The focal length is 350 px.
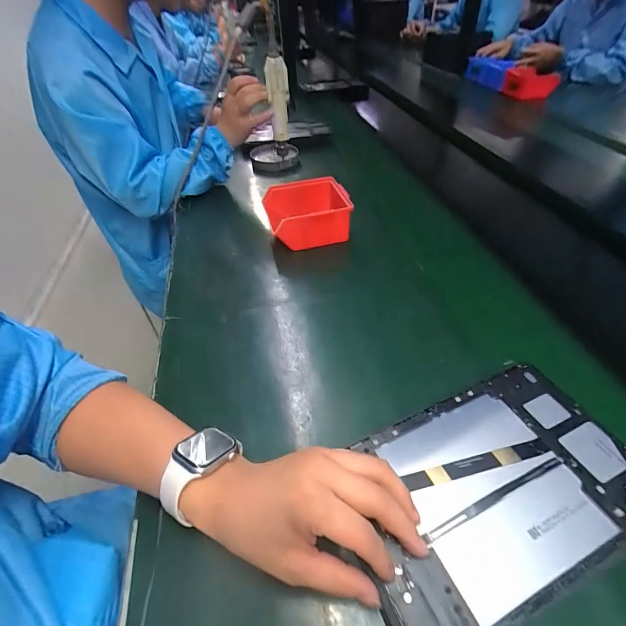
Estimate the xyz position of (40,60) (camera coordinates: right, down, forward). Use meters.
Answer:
(-0.422, -0.390, 0.543)

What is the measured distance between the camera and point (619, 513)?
26.6 cm

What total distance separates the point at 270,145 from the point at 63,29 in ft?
1.361

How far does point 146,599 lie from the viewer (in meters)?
0.267

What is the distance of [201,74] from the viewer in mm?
1518

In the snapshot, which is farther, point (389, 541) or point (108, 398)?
point (108, 398)

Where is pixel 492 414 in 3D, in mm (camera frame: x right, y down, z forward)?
(168, 95, 329)

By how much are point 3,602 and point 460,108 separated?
156.8 centimetres

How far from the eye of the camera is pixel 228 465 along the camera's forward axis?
0.937 feet

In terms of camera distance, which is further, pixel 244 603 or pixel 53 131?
pixel 53 131

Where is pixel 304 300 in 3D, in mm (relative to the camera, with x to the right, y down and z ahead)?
(-12, -18, 493)

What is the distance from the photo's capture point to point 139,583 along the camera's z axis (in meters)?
0.273

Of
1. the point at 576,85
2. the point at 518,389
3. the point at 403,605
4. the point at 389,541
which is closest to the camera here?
the point at 403,605

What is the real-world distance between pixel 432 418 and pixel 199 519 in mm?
219

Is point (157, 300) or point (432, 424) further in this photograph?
point (157, 300)

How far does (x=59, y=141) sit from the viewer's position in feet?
2.123

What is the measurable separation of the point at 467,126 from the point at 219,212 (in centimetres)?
108.7

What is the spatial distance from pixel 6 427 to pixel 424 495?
13.11 inches

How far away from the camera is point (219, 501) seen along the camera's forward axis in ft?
0.864

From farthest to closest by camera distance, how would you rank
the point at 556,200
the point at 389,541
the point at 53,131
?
the point at 556,200 > the point at 53,131 > the point at 389,541

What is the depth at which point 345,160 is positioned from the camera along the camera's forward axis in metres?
0.932

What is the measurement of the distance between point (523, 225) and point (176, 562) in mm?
948

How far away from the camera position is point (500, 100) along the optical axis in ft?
4.039
